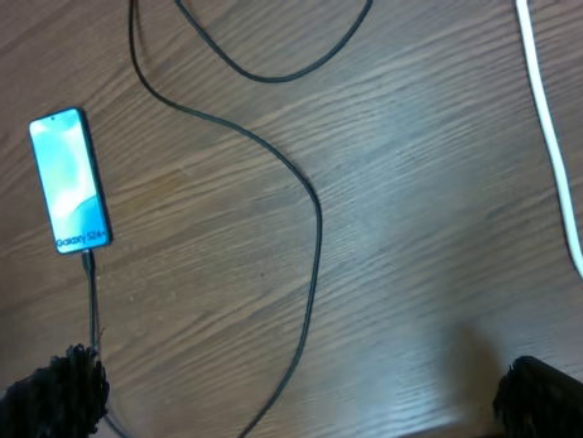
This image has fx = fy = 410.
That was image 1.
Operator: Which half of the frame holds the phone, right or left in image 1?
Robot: left
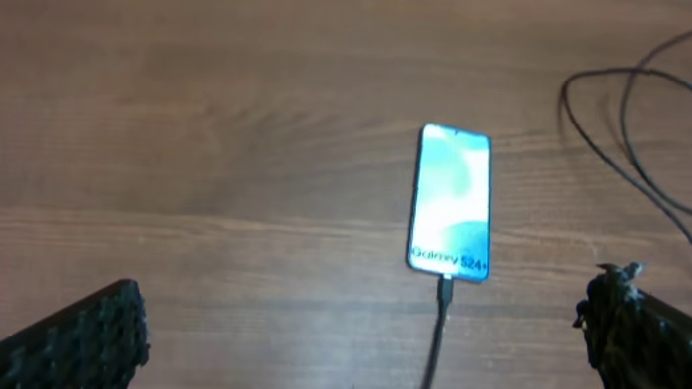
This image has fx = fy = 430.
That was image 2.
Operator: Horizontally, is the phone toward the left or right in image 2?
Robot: right
